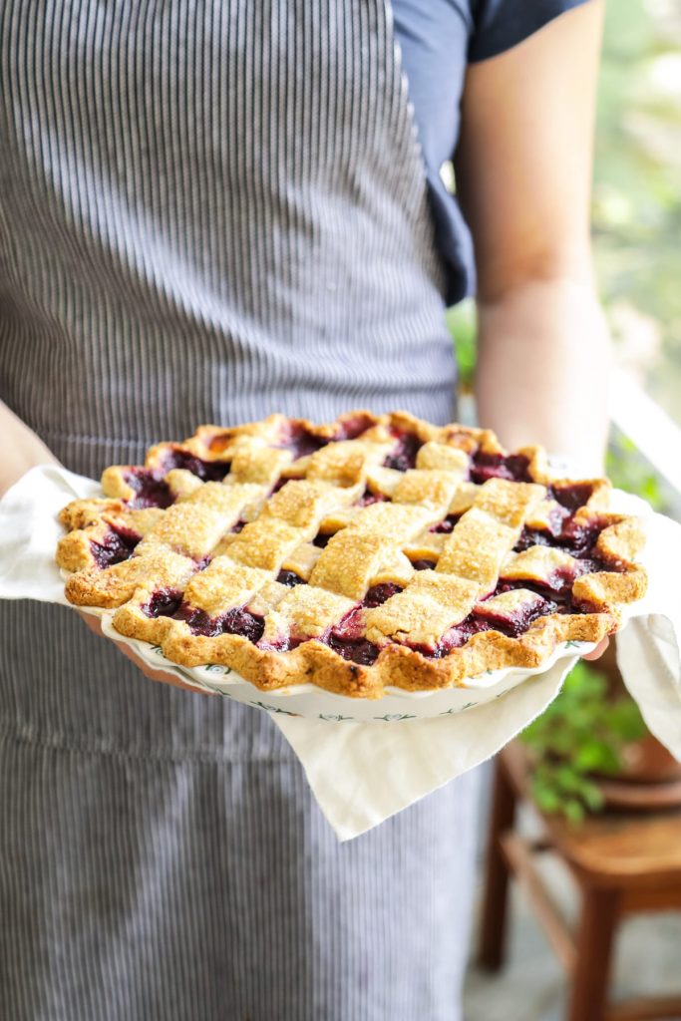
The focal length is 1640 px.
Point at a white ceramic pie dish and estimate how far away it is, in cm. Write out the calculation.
Pixel: (335, 703)
Endpoints: (102, 629), (588, 649)
Size in pixels = √((588 - 102)² + (649 - 629)²) = 486 px
True size ≈ 21.8 cm
Depth = focal length · true size / size in pixels = 1640 · 21.8 / 486 = 73.6 cm
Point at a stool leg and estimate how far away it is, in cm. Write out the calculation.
Pixel: (497, 874)
Endpoints: (491, 970), (501, 758)
Size in pixels = √((501 - 491)² + (970 - 758)²) = 212 px
True size ≈ 20.0 cm
Depth = focal length · true size / size in pixels = 1640 · 20.0 / 212 = 154.7 cm
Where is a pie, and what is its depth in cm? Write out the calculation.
Pixel: (351, 554)
Endpoints: (61, 546), (641, 566)
Size in pixels = √((641 - 61)² + (566 - 546)²) = 580 px
True size ≈ 28.0 cm
Depth = focal length · true size / size in pixels = 1640 · 28.0 / 580 = 79.2 cm
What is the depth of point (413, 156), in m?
0.92
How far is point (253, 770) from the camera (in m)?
0.95
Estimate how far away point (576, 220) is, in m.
0.99
